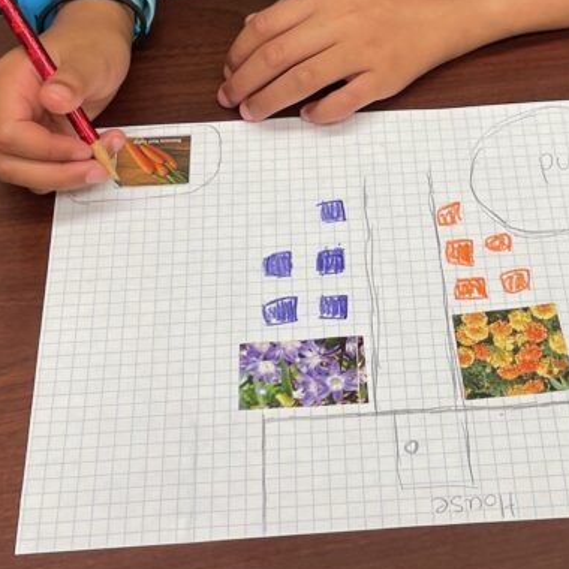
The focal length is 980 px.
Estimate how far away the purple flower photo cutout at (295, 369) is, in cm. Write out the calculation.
Endpoints: (238, 378), (366, 369)
True size ≈ 6.7 cm
Size in pixels = √((366 − 238)² + (378 − 369)²) = 128 px
Depth = focal length × true size ÷ size in pixels = 980 × 6.7 ÷ 128 = 51.3 cm
